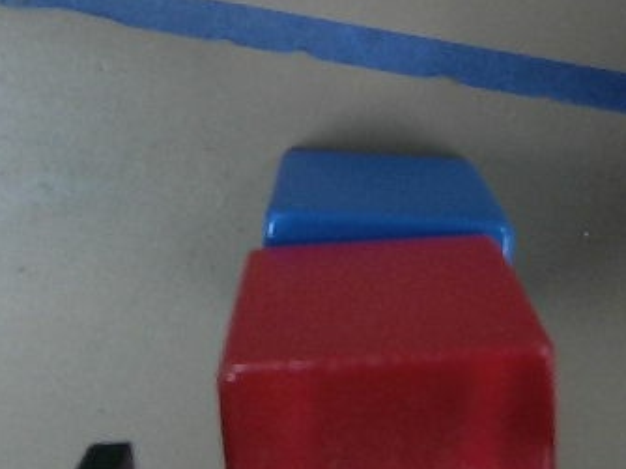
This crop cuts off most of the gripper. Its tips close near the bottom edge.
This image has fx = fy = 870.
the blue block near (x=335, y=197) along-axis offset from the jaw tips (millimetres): 26
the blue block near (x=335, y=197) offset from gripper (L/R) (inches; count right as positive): -0.4
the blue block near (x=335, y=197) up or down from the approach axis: up
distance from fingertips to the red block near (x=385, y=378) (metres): 0.040
